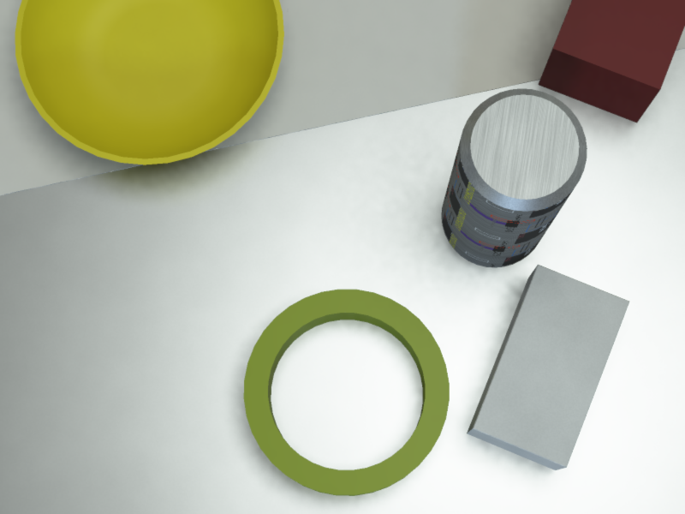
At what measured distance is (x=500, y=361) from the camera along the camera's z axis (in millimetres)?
636

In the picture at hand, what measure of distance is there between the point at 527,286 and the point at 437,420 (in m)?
0.078

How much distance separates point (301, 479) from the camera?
64.0 cm

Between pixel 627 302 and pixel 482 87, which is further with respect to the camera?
pixel 482 87

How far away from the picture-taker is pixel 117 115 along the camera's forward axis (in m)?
0.694

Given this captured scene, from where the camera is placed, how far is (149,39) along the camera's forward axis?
70.3 centimetres

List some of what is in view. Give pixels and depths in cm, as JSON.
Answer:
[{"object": "block", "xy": [548, 367], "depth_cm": 63.6}]

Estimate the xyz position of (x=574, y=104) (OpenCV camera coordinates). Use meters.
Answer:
(0.121, -0.079, 0.699)

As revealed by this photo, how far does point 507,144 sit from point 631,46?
127mm

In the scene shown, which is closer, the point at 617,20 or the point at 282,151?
the point at 617,20

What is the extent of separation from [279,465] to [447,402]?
0.086 m

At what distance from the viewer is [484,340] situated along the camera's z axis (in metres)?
0.676

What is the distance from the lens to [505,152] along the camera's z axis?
556 mm

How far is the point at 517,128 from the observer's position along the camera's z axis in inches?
21.96

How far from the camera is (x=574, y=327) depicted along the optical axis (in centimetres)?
63.9

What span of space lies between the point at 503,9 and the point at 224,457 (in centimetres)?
27.4

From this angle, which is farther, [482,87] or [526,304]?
[482,87]

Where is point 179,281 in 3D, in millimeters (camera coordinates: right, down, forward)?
(-83, 12, 683)
